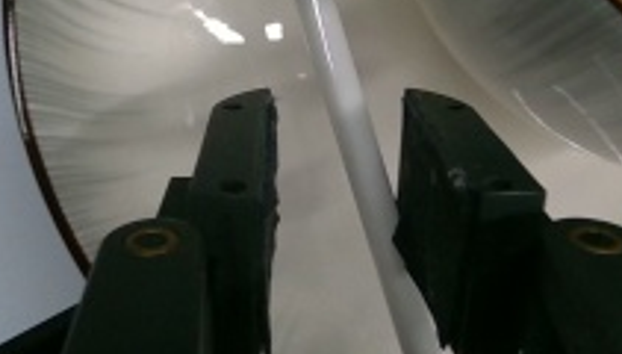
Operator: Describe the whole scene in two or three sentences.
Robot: A dark gripper reaches in from the bottom of the view, with a slim white rod running at a slant between its open fingers. Behind it is a large, glossy, off-white rounded surface with a dark brown edge on the left. Bright reflections show near the top, and another shiny curved shape is at the upper right.
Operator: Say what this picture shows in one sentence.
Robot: Two black gripper fingers are on either side of a thin white rod, in front of a shiny, pale, curved surface.
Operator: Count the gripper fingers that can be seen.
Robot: There are two gripper fingers.
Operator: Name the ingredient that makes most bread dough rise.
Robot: Yeast
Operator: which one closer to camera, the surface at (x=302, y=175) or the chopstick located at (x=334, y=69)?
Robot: the chopstick located at (x=334, y=69)
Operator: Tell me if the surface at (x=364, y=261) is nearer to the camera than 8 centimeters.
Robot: nope
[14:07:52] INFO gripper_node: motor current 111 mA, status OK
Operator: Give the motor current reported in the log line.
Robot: 111 mA
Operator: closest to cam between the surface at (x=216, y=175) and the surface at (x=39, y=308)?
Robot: the surface at (x=216, y=175)
